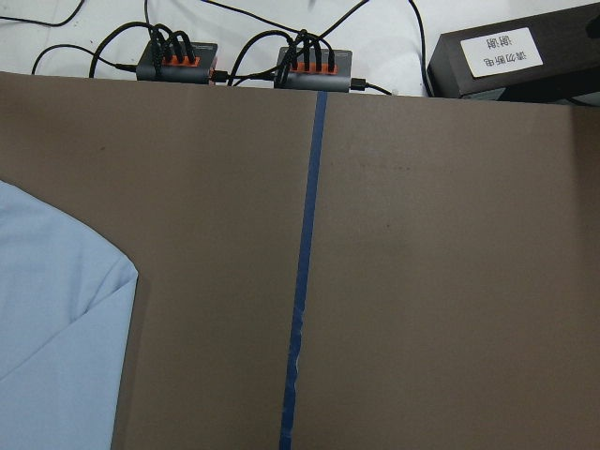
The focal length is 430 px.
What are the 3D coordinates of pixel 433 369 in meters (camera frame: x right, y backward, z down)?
(0.114, -0.375, 0.126)

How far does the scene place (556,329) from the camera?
37.8 centimetres

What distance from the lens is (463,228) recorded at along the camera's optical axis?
15.89 inches

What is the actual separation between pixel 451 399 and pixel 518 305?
103 millimetres

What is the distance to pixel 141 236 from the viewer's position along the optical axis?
0.416 metres

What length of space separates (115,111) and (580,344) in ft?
1.619

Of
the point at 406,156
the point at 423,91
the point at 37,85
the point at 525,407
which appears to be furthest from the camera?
the point at 423,91

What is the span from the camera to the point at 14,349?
396 millimetres

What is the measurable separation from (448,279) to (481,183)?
0.099m

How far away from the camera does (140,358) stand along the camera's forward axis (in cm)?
38.9

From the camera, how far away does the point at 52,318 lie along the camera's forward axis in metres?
0.401

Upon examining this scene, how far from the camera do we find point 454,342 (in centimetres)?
37.9

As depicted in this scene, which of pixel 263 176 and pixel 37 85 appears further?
pixel 37 85

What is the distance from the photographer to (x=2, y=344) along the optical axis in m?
0.397

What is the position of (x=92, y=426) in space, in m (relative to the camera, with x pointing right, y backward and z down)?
(-0.182, -0.376, 0.176)

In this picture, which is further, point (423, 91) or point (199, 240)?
point (423, 91)

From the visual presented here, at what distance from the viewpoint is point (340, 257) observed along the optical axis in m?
0.402

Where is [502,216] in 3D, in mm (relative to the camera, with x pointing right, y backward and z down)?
(187, -405, -7)

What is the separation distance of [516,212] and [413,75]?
24.2 cm

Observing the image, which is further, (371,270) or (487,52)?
(487,52)

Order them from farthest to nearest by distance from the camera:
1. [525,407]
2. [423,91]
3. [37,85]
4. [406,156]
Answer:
[423,91], [37,85], [406,156], [525,407]

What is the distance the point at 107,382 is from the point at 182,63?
1.229ft

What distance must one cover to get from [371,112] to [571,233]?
219mm
